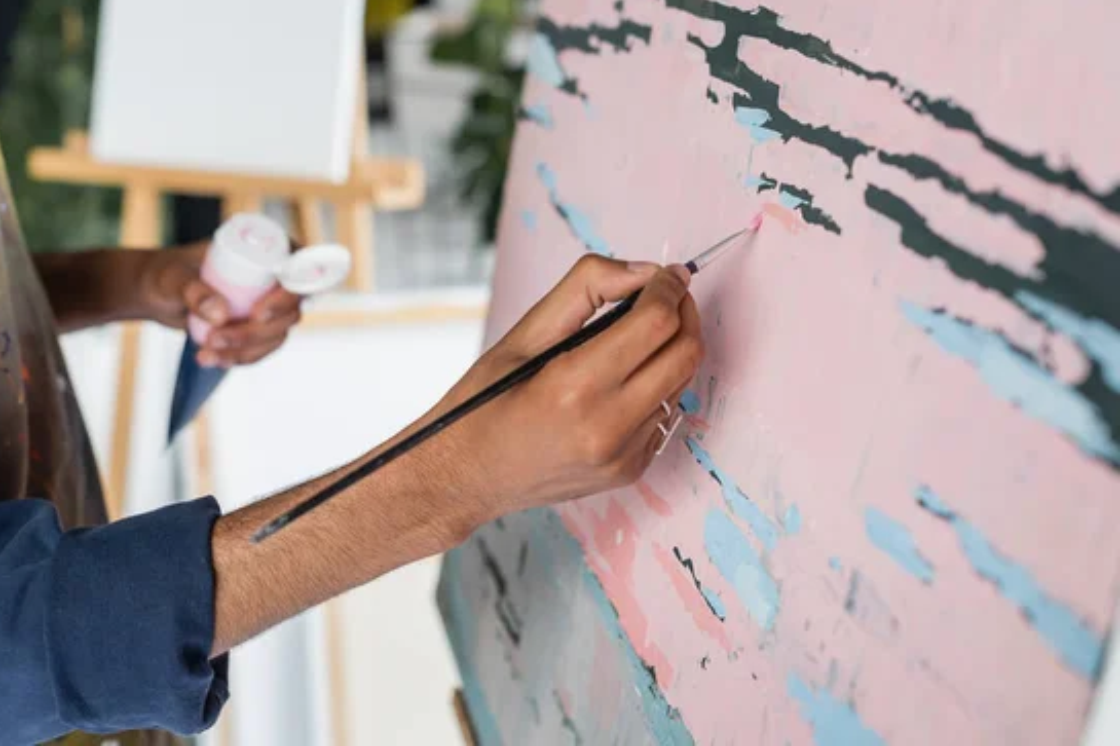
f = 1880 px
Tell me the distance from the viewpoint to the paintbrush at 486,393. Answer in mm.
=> ~846 mm
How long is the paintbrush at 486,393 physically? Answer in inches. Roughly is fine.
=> ~11 in
